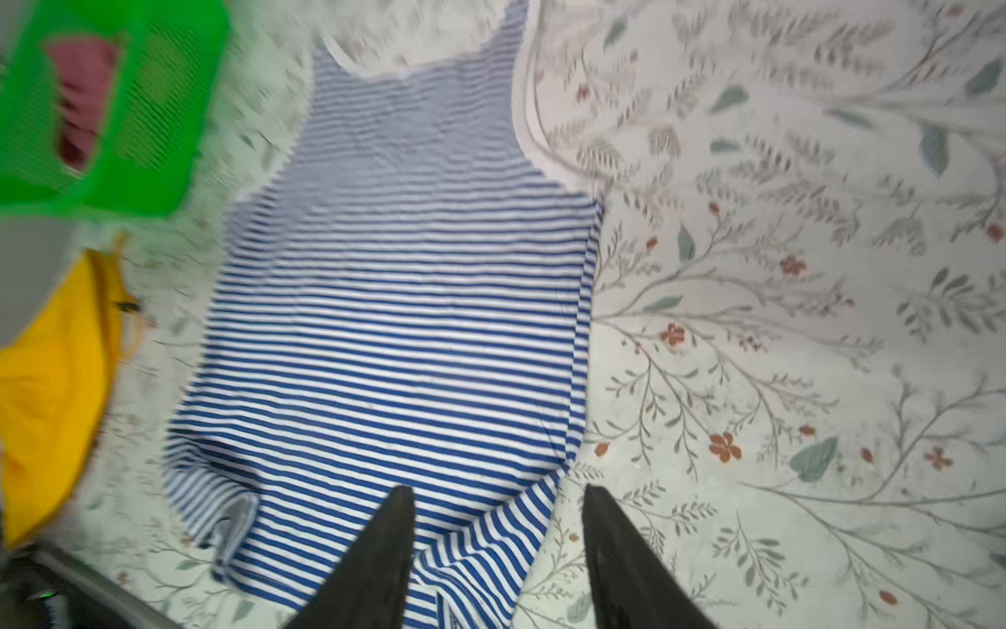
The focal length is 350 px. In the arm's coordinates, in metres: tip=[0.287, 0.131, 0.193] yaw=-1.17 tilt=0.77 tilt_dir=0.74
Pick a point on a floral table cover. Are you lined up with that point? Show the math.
Floral table cover: pixel (791, 136)
Spot straight below the gripper: (571, 439)
Error right in the picture ≈ 0.175 m
Error up in the picture ≈ 0.206 m
Picture right, in the arm's axes = (cos(yaw), sin(yaw)) = (cos(-1.17), sin(-1.17)) = (0.390, -0.921)
Picture up, in the arm's axes = (-sin(yaw), cos(yaw)) = (0.921, 0.390)
Move = error right · picture right + error up · picture up = 0.175 · (0.390, -0.921) + 0.206 · (0.921, 0.390) = (0.258, -0.081) m
Goal = tip + move = (0.287, 0.131) + (0.258, -0.081) = (0.545, 0.050) m
Distance to move = √(0.258² + (-0.081)²) = 0.270 m
Lined up (within 0.02 m)? 0.270 ≥ 0.02, so no
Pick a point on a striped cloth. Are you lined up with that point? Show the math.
Striped cloth: pixel (393, 365)
Spot straight below the gripper: (571, 439)
Error right in the picture ≈ -0.158 m
Error up in the picture ≈ 0.056 m
Picture right, in the arm's axes = (cos(yaw), sin(yaw)) = (cos(-1.17), sin(-1.17)) = (0.390, -0.921)
Picture up, in the arm's axes = (-sin(yaw), cos(yaw)) = (0.921, 0.390)
Move = error right · picture right + error up · picture up = -0.158 · (0.390, -0.921) + 0.056 · (0.921, 0.390) = (-0.010, 0.167) m
Goal = tip + move = (0.287, 0.131) + (-0.010, 0.167) = (0.277, 0.298) m
Distance to move = √((-0.010)² + 0.167²) = 0.167 m
Lined up (within 0.02 m)? 0.167 ≥ 0.02, so no
